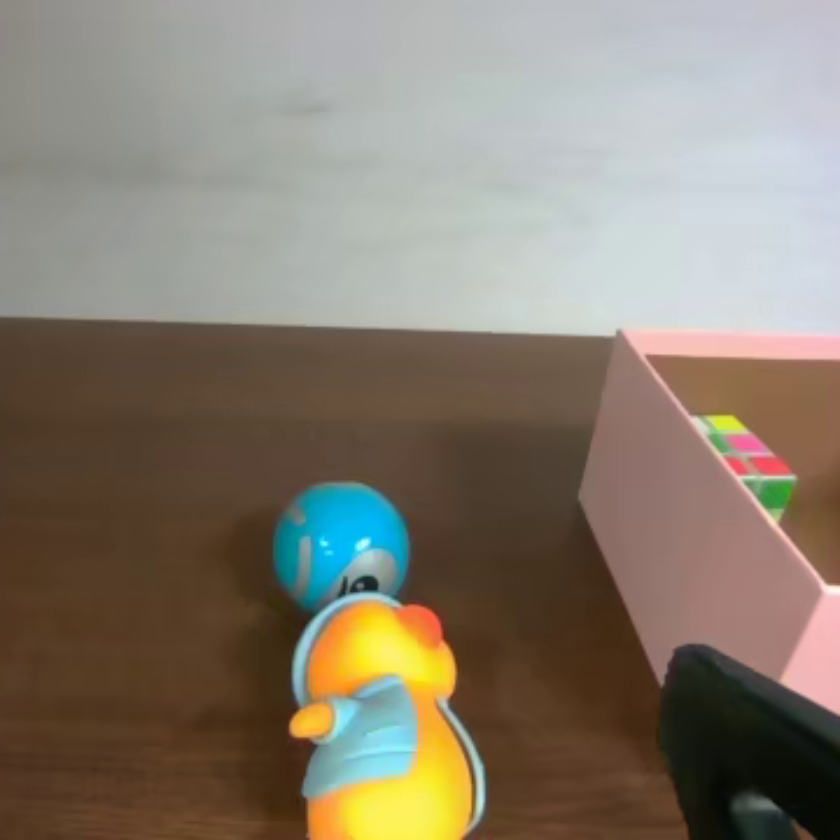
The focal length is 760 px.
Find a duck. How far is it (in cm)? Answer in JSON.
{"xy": [395, 778], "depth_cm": 22.2}
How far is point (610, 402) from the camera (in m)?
0.376
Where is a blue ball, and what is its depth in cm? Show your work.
Location: (339, 533)
Edges: (275, 555), (406, 530)
Size in the image = sqrt((406 - 275)^2 + (555 - 530)^2) = 133 px
Real size: about 5.7 cm
Distance from the camera = focal length * real size / size in the image = 760 * 5.7 / 133 = 32.6 cm
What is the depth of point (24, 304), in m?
0.646
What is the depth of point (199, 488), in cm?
43.2
